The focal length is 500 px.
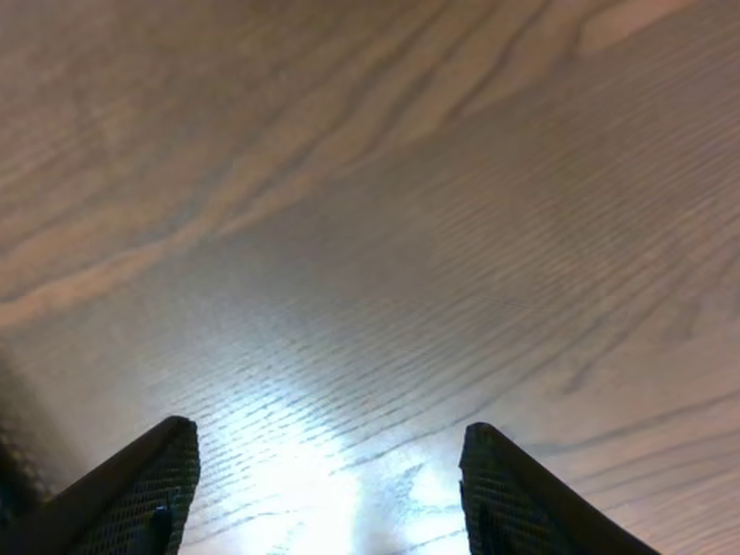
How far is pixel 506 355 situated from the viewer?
309 mm

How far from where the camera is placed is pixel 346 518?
1.046ft

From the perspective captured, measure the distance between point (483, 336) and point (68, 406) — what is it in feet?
0.828

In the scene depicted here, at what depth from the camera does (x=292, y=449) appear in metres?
0.306

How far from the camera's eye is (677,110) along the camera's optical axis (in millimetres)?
291

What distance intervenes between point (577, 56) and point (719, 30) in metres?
0.078

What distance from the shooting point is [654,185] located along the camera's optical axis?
0.979ft

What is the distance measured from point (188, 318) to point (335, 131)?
13.5 centimetres

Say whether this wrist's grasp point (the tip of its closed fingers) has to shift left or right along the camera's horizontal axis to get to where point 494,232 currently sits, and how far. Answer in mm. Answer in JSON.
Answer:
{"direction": "right", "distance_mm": 79}

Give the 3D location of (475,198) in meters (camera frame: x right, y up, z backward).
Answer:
(0.059, 0.045, -0.289)

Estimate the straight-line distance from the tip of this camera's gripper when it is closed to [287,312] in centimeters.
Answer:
19.9

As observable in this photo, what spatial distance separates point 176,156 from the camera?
0.266 metres

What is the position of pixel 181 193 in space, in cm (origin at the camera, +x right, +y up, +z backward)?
(-10.5, 4.7, -27.0)

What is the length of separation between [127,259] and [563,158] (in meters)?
0.253

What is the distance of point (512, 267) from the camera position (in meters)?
0.299

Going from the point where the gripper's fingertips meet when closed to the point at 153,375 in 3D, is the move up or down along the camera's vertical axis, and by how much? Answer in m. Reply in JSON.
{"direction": "down", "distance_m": 0.024}

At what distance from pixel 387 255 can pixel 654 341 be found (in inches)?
6.77

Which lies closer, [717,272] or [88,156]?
[88,156]

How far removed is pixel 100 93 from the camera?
0.255 meters

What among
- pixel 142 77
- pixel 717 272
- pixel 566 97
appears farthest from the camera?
pixel 717 272

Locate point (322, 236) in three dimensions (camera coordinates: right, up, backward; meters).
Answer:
(-0.027, 0.023, -0.283)

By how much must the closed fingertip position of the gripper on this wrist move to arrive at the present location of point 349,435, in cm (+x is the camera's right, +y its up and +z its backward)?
(-0.5, -6.3, -21.4)

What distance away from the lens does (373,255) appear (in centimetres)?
28.9

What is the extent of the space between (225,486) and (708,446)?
0.306 m

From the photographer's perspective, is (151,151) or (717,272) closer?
(151,151)

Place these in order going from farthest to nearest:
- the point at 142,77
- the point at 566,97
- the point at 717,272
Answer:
the point at 717,272 → the point at 566,97 → the point at 142,77

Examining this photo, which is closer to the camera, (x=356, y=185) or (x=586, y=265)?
(x=356, y=185)
